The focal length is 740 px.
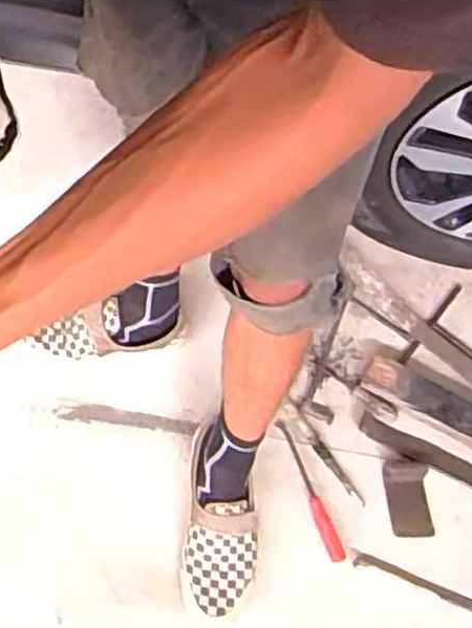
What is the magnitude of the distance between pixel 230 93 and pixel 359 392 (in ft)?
2.951

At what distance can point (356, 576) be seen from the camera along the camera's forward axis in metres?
1.092

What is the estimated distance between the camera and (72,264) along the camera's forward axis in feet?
1.166

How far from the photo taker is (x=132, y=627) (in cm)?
100.0

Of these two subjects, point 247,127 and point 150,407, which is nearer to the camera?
point 247,127

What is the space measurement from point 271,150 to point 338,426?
884 millimetres

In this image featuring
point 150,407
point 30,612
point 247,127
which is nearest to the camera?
point 247,127

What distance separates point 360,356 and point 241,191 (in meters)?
0.913

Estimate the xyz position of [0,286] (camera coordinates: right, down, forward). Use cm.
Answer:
(-12.1, -1.5, 36.3)

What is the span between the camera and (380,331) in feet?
4.098

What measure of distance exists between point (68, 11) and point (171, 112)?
2.092 feet

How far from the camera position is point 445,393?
1212mm

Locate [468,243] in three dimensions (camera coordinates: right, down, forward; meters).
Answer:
(0.368, -0.122, 1.279)

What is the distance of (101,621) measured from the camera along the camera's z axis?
0.993 m

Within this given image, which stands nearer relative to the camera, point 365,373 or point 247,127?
point 247,127

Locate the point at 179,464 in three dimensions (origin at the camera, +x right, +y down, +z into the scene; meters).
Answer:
(-0.089, 0.218, 1.104)

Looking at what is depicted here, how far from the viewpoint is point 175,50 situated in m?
0.715

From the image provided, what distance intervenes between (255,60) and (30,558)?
86.0cm

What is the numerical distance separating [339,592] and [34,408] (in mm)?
498

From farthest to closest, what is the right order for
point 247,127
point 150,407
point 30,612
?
point 150,407, point 30,612, point 247,127

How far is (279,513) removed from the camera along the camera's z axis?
1100 millimetres

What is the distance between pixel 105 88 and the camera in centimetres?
78.1
